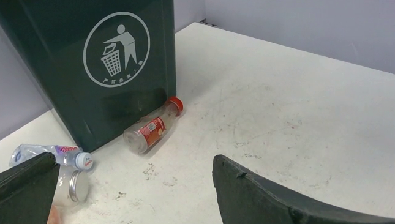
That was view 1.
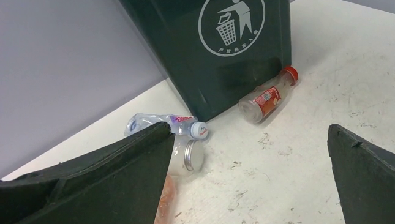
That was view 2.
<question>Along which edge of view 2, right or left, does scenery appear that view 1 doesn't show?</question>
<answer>left</answer>
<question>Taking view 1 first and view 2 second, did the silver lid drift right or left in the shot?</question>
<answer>right</answer>
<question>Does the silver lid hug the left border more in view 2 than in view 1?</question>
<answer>no</answer>
